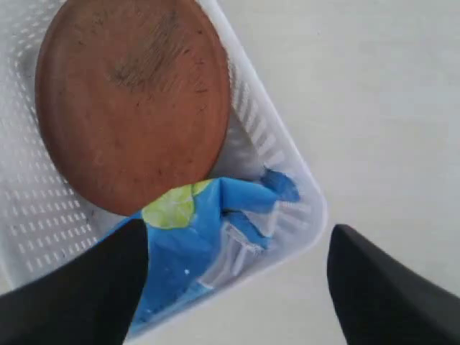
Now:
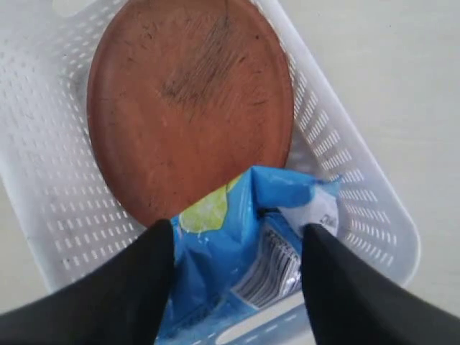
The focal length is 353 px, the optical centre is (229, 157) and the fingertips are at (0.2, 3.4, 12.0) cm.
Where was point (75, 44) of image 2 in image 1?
[25, 24]
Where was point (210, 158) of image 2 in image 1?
[155, 140]
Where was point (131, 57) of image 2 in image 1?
[81, 41]
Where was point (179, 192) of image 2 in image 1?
[125, 172]
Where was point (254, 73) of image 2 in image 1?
[197, 64]
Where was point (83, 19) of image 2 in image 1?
[35, 1]
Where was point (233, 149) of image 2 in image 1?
[177, 132]
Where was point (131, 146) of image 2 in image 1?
[79, 126]
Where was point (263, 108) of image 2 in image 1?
[204, 95]
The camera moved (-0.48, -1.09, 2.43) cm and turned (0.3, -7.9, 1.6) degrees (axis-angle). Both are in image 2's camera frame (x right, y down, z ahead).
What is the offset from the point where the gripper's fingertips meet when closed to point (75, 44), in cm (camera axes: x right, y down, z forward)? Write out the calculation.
In image 1: (25, 24)
Lens distortion: small
Without the rotation = (25, 24) rotated by (-0.3, 7.9, -1.6) degrees = (83, 39)
Parallax in x = 83 - 75 = 8 px, too small to triangulate
Depth by eye: about 22.4 cm
Right of the camera = (x - centre x) * depth / focal length = (75 - 229) * 22.4 / 353 = -9.8 cm
Down from the camera = (y - centre y) * depth / focal length = (44 - 157) * 22.4 / 353 = -7.2 cm
From the fingertips = (right, down, depth) - fingertips = (-9.8, -7.2, 22.4) - (0.2, 3.4, 12.0) = (-10.0, -10.6, 10.4) cm
Would the fingertips close on that exact spot? no
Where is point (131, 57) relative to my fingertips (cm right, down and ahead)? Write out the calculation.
In image 1: (81, 41)
Lens distortion: small
Without the rotation = (81, 41) rotated by (-0.3, 7.9, -1.6) degrees = (133, 52)
Parallax in y = 52 - 57 = -5 px, too small to triangulate
Depth by eye: about 22.4 cm
Right of the camera = (x - centre x) * depth / focal length = (131 - 229) * 22.4 / 353 = -6.2 cm
Down from the camera = (y - centre y) * depth / focal length = (57 - 157) * 22.4 / 353 = -6.3 cm
From the fingertips = (right, down, depth) - fingertips = (-6.2, -6.3, 22.4) - (0.2, 3.4, 12.0) = (-6.4, -9.7, 10.4) cm
Would the fingertips close on that exact spot? no
